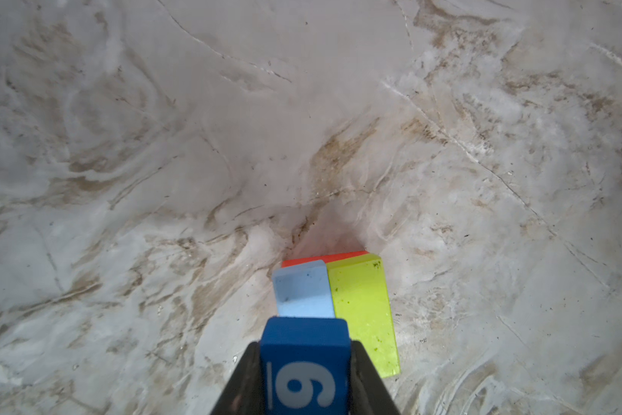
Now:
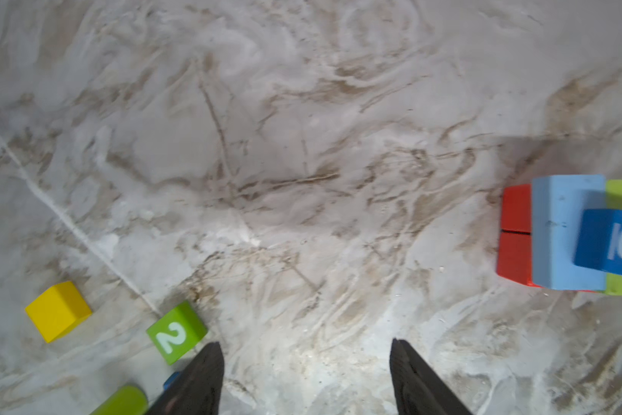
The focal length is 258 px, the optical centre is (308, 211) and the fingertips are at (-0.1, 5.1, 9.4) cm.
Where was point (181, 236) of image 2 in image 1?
out of view
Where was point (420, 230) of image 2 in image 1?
[204, 324]
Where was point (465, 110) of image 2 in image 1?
[227, 186]
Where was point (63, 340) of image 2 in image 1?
out of view
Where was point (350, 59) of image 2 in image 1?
[84, 151]
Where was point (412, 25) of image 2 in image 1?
[151, 101]
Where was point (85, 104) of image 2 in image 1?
out of view
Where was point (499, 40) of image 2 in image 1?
[249, 105]
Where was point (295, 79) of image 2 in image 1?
[22, 184]
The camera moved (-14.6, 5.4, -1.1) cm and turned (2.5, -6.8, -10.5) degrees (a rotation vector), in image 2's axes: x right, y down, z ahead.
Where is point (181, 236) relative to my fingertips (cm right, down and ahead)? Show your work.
Same point in image 1: out of view, so can't triangulate
Depth by eye ≈ 20.1 cm
Right of the camera = (x − centre x) × depth ÷ focal length = (181 − 308) × 20.1 ÷ 258 = -9.9 cm
Down from the camera = (y − centre y) × depth ÷ focal length = (236 − 211) × 20.1 ÷ 258 = 1.9 cm
From the fingertips = (right, down, depth) − fingertips = (-9.9, 1.9, 20.1) − (-0.1, 5.1, 9.4) = (-9.8, -3.2, 10.7) cm
Is that point where the fingertips would close? no
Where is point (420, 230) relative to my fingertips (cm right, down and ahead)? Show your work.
Same point in image 1: (204, 324)
Lens distortion: small
With the camera's turn undone = (204, 324) rotated by (-2.5, 6.8, 10.5) degrees = (217, 315)
Disparity in x = 217 − 420 = -203 px
Pixels from centre = 217 − 308 = -91 px
Depth = (focal length × move right − pixels from centre × move ahead) ÷ disparity = (258 × (-14.6) − (-91) × (-1.1)) ÷ (-203) = (-3766.8 − 100.1) ÷ (-203) = -3866.9 ÷ (-203) = 19.0 cm
Right of the camera = (x − centre x) × depth ÷ focal length = (420 − 308) × 19.0 ÷ 258 = 8.2 cm
Down from the camera = (y − centre y) × depth ÷ focal length = (230 − 211) × 19.0 ÷ 258 = 1.4 cm
From the fingertips = (right, down, depth) − fingertips = (8.2, 1.4, 19.0) − (-0.1, 5.1, 9.4) = (8.3, -3.7, 9.6) cm
Is that point where the fingertips would close? no
